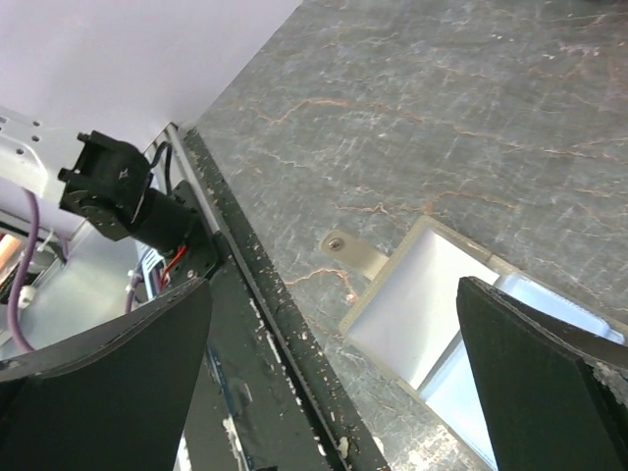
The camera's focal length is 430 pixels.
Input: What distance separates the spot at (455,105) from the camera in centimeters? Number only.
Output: 35.8
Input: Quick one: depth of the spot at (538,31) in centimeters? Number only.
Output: 33.8
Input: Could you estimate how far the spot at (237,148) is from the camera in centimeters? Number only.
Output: 56.4
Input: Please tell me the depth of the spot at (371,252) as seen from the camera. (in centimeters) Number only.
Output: 33.9
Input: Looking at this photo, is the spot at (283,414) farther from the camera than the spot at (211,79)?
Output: No
